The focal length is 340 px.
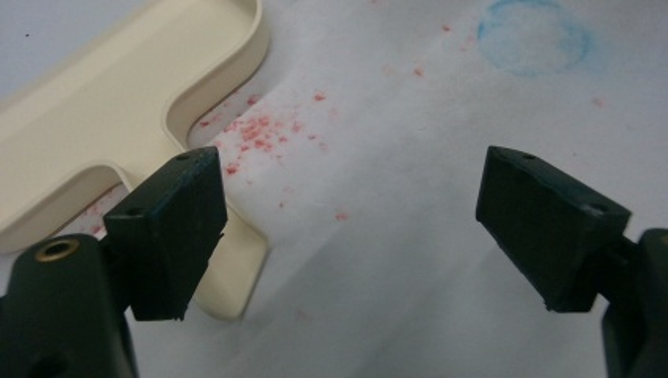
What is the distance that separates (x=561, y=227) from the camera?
70 mm

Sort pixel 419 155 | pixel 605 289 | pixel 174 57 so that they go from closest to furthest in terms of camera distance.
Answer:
pixel 605 289 → pixel 419 155 → pixel 174 57

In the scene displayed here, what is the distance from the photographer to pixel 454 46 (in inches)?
6.12

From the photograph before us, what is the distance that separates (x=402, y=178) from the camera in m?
0.133

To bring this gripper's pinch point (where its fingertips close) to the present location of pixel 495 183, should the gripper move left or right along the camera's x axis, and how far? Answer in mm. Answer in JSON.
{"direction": "right", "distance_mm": 39}

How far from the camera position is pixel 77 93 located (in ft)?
0.595

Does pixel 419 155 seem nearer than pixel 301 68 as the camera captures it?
Yes

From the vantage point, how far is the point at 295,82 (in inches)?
6.35

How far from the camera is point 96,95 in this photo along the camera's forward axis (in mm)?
179

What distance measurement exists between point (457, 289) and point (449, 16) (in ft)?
0.418

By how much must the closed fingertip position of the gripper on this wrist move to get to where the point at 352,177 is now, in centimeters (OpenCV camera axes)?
(0.2, 0.0, 2.9)

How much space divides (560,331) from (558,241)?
0.051 m

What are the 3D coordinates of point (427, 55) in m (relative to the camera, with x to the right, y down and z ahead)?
(0.043, -0.061, 0.155)

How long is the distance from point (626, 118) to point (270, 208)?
0.462 ft

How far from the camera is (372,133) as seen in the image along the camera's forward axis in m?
0.143

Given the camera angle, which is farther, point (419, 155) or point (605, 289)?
point (419, 155)

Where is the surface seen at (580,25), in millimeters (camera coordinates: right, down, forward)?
(108, -72, 149)

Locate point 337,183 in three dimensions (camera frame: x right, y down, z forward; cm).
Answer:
(0.1, -0.2, 13.6)

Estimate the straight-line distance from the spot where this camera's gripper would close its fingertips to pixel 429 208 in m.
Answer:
0.038

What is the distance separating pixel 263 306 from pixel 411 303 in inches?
2.02

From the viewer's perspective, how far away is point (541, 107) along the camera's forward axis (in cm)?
13.6

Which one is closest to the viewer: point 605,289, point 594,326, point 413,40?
point 605,289

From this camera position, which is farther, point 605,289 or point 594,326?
point 594,326

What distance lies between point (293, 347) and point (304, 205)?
5.1cm

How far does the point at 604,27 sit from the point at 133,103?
0.222 meters

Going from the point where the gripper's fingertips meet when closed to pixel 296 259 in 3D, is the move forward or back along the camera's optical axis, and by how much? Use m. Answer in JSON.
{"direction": "forward", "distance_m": 0.019}

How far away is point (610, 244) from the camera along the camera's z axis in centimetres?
6.6
